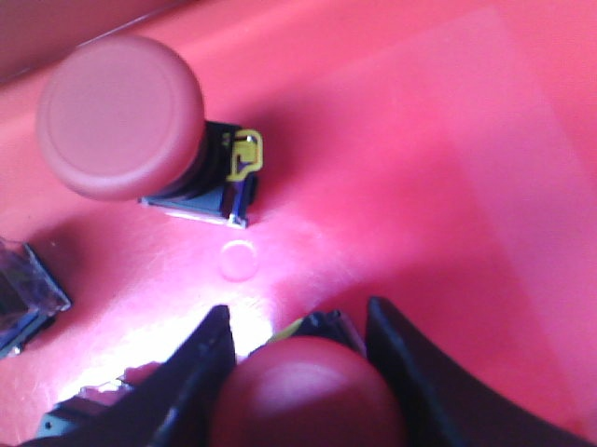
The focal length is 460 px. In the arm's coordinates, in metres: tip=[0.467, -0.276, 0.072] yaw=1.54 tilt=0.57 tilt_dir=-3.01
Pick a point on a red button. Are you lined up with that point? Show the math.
Red button: pixel (308, 391)
Spot straight below the gripper: (307, 338)
Error right in the image ~ 0.003 m
Error up in the image ~ -0.007 m
Image right, in the arm's axes = (cos(yaw), sin(yaw)) = (cos(1.54), sin(1.54)) = (0.031, 1.000)
Image up, in the arm's axes = (-sin(yaw), cos(yaw)) = (-1.000, 0.031)
Move = error right * image right + error up * image up = 0.003 * (0.031, 1.000) + (-0.007) * (-1.000, 0.031) = (0.007, 0.003) m
Goal = tip + move = (0.467, -0.276) + (0.007, 0.003) = (0.474, -0.273) m
Distance to move = sqrt(0.007**2 + 0.003**2) = 0.008 m
Lined up (within 0.02 m)? 0.008 < 0.02, so yes
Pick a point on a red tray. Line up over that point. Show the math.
Red tray: pixel (447, 140)
Spot straight below the gripper: (307, 338)
Error right in the image ~ 0.048 m
Error up in the image ~ 0.067 m
Image right, in the arm's axes = (cos(yaw), sin(yaw)) = (cos(1.54), sin(1.54)) = (0.031, 1.000)
Image up, in the arm's axes = (-sin(yaw), cos(yaw)) = (-1.000, 0.031)
Move = error right * image right + error up * image up = 0.048 * (0.031, 1.000) + 0.067 * (-1.000, 0.031) = (-0.066, 0.050) m
Goal = tip + move = (0.467, -0.276) + (-0.066, 0.050) = (0.401, -0.226) m
Distance to move = sqrt((-0.066)**2 + 0.050**2) = 0.083 m
Lined up before the move (within 0.02 m)? 0.083 >= 0.02, so no
